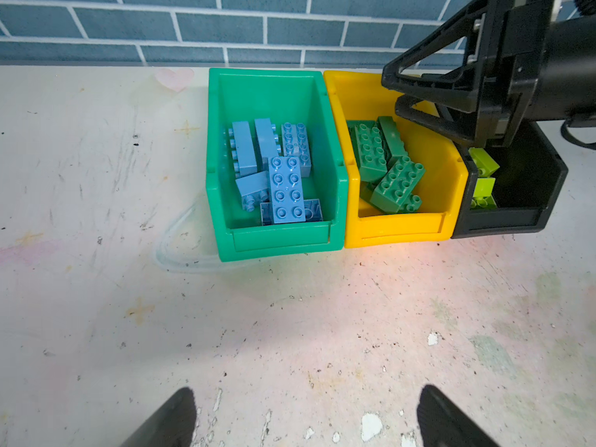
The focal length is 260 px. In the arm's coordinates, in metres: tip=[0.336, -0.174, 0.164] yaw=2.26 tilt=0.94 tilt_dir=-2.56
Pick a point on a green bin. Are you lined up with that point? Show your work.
Green bin: pixel (280, 242)
Spot straight below the gripper: (276, 392)
Error right in the picture ~ -0.004 m
Error up in the picture ~ 0.118 m
Picture right, in the arm's axes = (cos(yaw), sin(yaw)) = (cos(2.26), sin(2.26)) = (-0.636, 0.772)
Picture up, in the arm's axes = (-sin(yaw), cos(yaw)) = (-0.772, -0.636)
Move = error right * picture right + error up * picture up = -0.004 * (-0.636, 0.772) + 0.118 * (-0.772, -0.636) = (-0.089, -0.078) m
Goal = tip + move = (0.336, -0.174) + (-0.089, -0.078) = (0.247, -0.252) m
Distance to move = sqrt((-0.089)**2 + (-0.078)**2) = 0.118 m
Lined up (within 0.02 m)? 0.118 >= 0.02, so no
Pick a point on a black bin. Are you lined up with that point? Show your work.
Black bin: pixel (507, 222)
Spot straight below the gripper: (276, 392)
Error right in the picture ~ 0.249 m
Error up in the picture ~ 0.156 m
Picture right, in the arm's axes = (cos(yaw), sin(yaw)) = (cos(2.26), sin(2.26)) = (-0.636, 0.772)
Picture up, in the arm's axes = (-sin(yaw), cos(yaw)) = (-0.772, -0.636)
Move = error right * picture right + error up * picture up = 0.249 * (-0.636, 0.772) + 0.156 * (-0.772, -0.636) = (-0.279, 0.093) m
Goal = tip + move = (0.336, -0.174) + (-0.279, 0.093) = (0.057, -0.081) m
Distance to move = sqrt((-0.279)**2 + 0.093**2) = 0.294 m
Lined up (within 0.02 m)? 0.294 >= 0.02, so no
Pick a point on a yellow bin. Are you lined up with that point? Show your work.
Yellow bin: pixel (396, 230)
Spot straight below the gripper: (276, 392)
Error right in the picture ~ 0.115 m
Error up in the picture ~ 0.136 m
Picture right, in the arm's axes = (cos(yaw), sin(yaw)) = (cos(2.26), sin(2.26)) = (-0.636, 0.772)
Picture up, in the arm's axes = (-sin(yaw), cos(yaw)) = (-0.772, -0.636)
Move = error right * picture right + error up * picture up = 0.115 * (-0.636, 0.772) + 0.136 * (-0.772, -0.636) = (-0.178, 0.002) m
Goal = tip + move = (0.336, -0.174) + (-0.178, 0.002) = (0.158, -0.172) m
Distance to move = sqrt((-0.178)**2 + 0.002**2) = 0.178 m
Lined up (within 0.02 m)? 0.178 >= 0.02, so no
